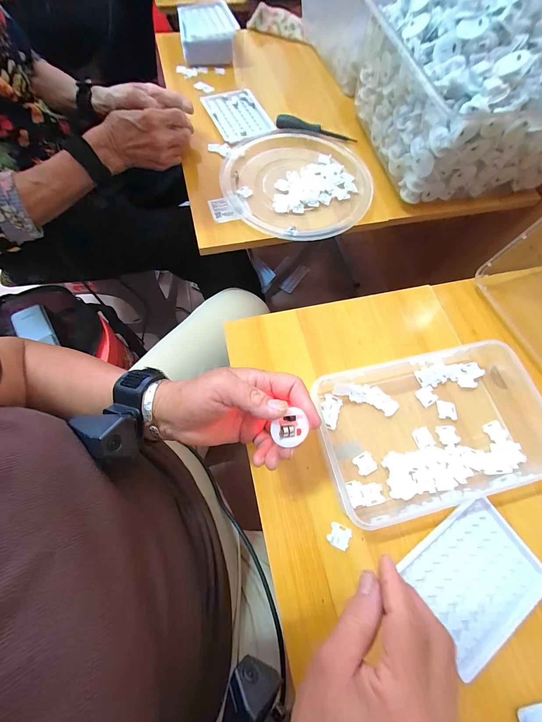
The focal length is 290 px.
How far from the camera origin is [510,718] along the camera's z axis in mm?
285

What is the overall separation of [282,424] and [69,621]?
0.557ft

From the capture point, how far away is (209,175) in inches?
20.39

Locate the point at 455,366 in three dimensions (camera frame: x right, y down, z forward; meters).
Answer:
(0.228, 0.007, 0.354)

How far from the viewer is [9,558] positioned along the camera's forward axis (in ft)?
0.499

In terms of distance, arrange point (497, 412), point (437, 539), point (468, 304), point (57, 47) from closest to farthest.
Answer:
1. point (437, 539)
2. point (497, 412)
3. point (468, 304)
4. point (57, 47)

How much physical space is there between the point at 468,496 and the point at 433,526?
5.0cm

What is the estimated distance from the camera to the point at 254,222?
16.70 inches

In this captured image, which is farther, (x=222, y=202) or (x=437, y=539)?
(x=222, y=202)

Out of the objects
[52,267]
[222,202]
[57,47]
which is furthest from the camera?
[57,47]

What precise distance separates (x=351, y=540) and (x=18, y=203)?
0.562 metres

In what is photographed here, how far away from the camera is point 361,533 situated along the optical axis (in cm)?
28.5

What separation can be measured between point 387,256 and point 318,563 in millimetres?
905

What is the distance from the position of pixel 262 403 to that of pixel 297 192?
372mm

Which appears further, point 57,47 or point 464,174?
point 57,47

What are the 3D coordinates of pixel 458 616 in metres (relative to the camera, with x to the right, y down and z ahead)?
(0.172, 0.235, 0.263)

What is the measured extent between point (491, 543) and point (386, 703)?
8.43 inches

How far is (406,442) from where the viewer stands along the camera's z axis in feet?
1.039

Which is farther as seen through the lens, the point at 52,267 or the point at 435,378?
the point at 52,267

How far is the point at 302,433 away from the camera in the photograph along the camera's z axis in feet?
0.787

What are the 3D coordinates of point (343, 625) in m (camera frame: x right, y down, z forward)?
(0.047, 0.173, 0.186)

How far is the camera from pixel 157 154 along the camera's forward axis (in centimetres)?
42.5

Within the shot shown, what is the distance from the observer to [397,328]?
1.213ft
